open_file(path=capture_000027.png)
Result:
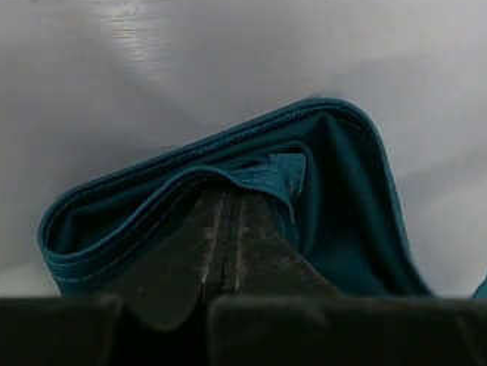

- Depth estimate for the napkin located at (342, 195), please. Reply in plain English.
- The z-distance from the camera to the napkin located at (342, 195) is 0.169 metres.
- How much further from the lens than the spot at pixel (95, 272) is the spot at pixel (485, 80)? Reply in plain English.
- The distance from the camera to the spot at pixel (485, 80) exceeds that to the spot at pixel (95, 272) by 0.046 metres.
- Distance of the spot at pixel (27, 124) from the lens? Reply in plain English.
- Measured from the camera, the spot at pixel (27, 124) is 0.118 metres away.
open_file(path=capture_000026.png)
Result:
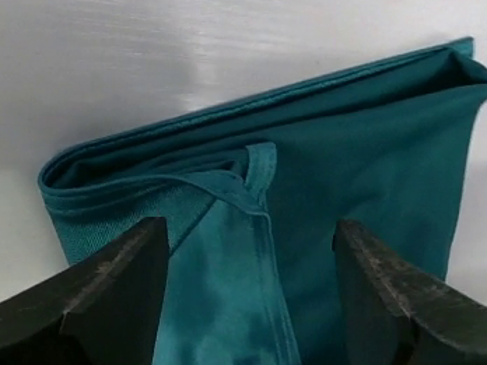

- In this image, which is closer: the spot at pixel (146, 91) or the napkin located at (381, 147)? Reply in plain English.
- Between the spot at pixel (146, 91) and the napkin located at (381, 147), the lens is nearest to the spot at pixel (146, 91).
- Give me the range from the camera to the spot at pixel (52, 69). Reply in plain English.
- The spot at pixel (52, 69) is at a depth of 0.151 metres.
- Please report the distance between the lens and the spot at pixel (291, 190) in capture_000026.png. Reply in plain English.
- The range from the camera to the spot at pixel (291, 190) in capture_000026.png is 0.207 metres.
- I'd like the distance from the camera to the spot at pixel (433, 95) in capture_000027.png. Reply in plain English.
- The distance from the camera to the spot at pixel (433, 95) in capture_000027.png comes out to 0.175 metres.
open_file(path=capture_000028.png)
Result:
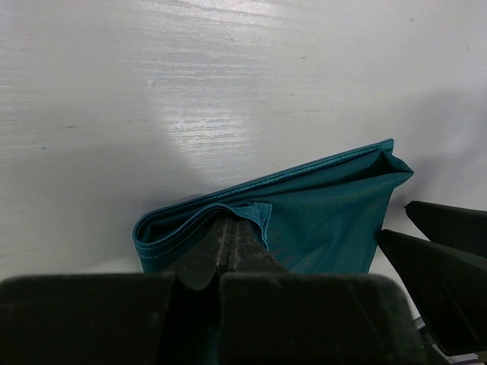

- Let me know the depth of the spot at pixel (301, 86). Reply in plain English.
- Looking through the camera, the spot at pixel (301, 86) is about 0.137 metres away.
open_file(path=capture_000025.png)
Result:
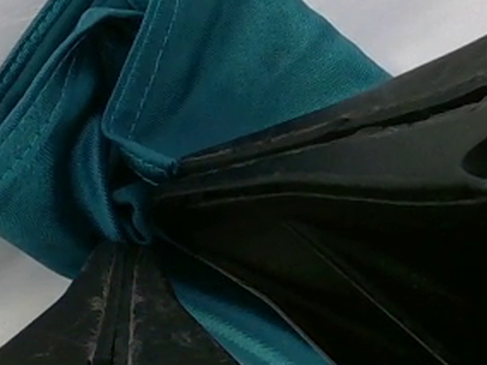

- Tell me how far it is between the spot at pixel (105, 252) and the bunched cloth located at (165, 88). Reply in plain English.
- The distance of the spot at pixel (105, 252) from the bunched cloth located at (165, 88) is about 0.040 metres.
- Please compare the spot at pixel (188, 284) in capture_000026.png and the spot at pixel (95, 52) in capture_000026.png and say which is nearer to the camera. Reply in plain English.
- Out of the spot at pixel (188, 284) in capture_000026.png and the spot at pixel (95, 52) in capture_000026.png, closest to the camera is the spot at pixel (95, 52) in capture_000026.png.
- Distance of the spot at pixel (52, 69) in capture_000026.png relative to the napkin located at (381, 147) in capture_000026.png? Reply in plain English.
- The spot at pixel (52, 69) in capture_000026.png lies at a distance from the napkin located at (381, 147) in capture_000026.png of about 0.123 metres.
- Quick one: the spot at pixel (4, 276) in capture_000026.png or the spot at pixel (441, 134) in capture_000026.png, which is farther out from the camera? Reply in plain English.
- Seen from the camera, of the spot at pixel (441, 134) in capture_000026.png and the spot at pixel (4, 276) in capture_000026.png the further one is the spot at pixel (441, 134) in capture_000026.png.
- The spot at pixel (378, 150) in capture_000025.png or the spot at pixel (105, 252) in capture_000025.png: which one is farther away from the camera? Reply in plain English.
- Seen from the camera, of the spot at pixel (378, 150) in capture_000025.png and the spot at pixel (105, 252) in capture_000025.png the further one is the spot at pixel (105, 252) in capture_000025.png.
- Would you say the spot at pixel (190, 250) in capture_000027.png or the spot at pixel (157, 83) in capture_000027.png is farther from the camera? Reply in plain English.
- Comparing how far the spot at pixel (190, 250) in capture_000027.png and the spot at pixel (157, 83) in capture_000027.png are from the camera, the farther is the spot at pixel (157, 83) in capture_000027.png.
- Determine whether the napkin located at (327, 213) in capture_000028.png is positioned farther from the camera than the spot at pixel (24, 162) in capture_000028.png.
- Yes.
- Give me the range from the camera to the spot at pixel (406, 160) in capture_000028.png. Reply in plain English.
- Relative to the camera, the spot at pixel (406, 160) in capture_000028.png sits at a depth of 0.211 metres.
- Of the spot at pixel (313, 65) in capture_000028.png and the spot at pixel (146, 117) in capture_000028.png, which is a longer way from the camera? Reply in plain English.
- When the spot at pixel (313, 65) in capture_000028.png and the spot at pixel (146, 117) in capture_000028.png are compared by camera distance, the farther is the spot at pixel (313, 65) in capture_000028.png.
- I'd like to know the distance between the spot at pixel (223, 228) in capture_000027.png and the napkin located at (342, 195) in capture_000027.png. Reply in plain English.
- The Euclidean distance from the spot at pixel (223, 228) in capture_000027.png to the napkin located at (342, 195) in capture_000027.png measures 0.068 metres.
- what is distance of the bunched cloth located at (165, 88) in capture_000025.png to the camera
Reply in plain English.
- The estimated depth of the bunched cloth located at (165, 88) in capture_000025.png from the camera is 0.150 metres.
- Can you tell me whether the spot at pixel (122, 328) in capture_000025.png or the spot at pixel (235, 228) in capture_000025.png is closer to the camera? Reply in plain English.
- From the camera's viewpoint, the closer of the spot at pixel (122, 328) in capture_000025.png and the spot at pixel (235, 228) in capture_000025.png is the spot at pixel (122, 328) in capture_000025.png.
